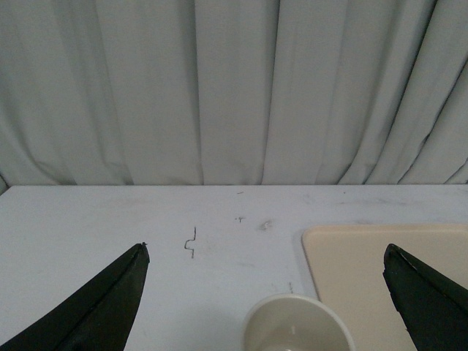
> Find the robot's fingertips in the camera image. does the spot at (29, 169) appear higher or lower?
higher
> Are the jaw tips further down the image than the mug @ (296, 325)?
no
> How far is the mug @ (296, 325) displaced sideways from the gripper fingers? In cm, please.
5.7 right
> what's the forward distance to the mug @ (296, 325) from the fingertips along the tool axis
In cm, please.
10.9
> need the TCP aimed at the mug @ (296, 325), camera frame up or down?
down
